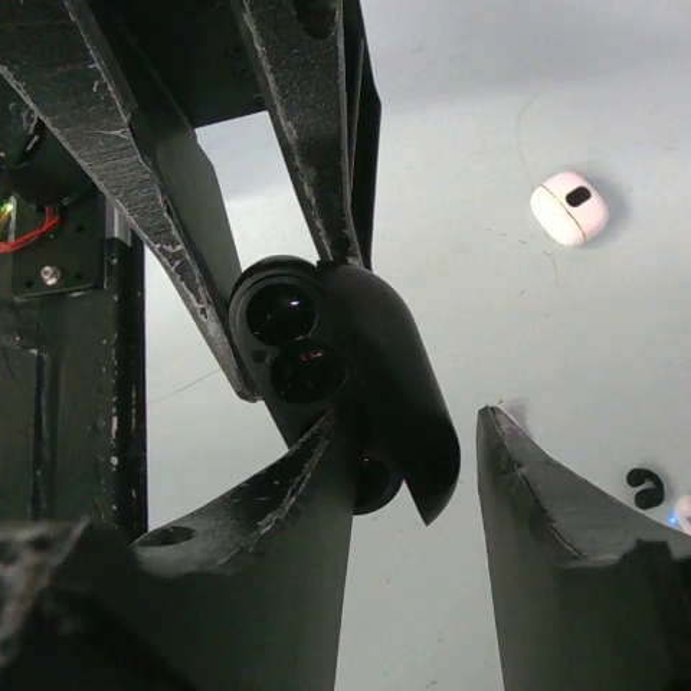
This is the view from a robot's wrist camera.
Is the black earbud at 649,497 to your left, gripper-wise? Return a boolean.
False
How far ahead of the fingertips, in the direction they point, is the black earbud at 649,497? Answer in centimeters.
Approximately 9.8 centimeters.
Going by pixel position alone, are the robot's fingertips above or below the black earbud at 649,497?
Above.
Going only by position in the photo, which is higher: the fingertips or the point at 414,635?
The fingertips.
